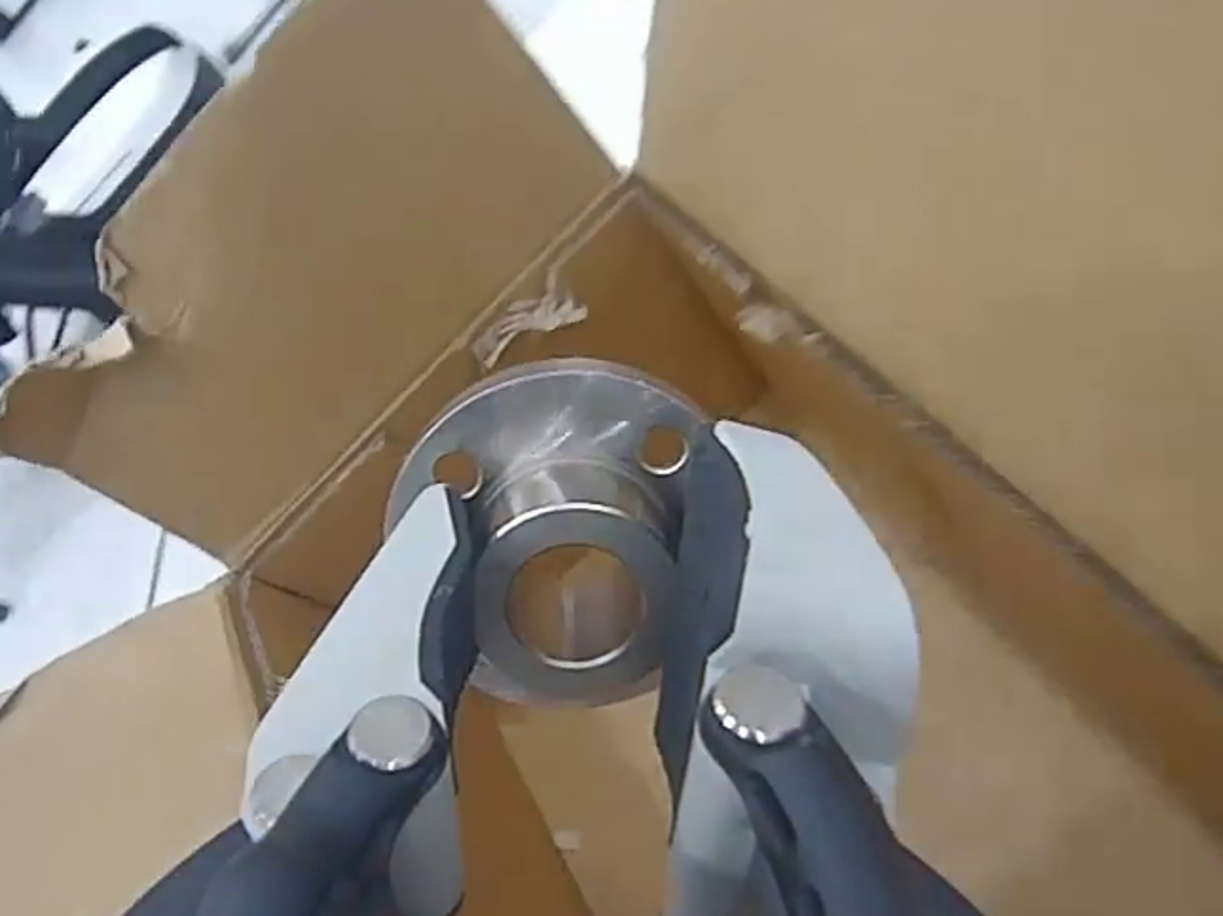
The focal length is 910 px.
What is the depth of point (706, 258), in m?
0.309
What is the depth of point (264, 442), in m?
0.353
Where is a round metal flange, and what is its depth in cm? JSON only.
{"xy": [564, 456], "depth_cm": 12.3}
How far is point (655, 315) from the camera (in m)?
0.389
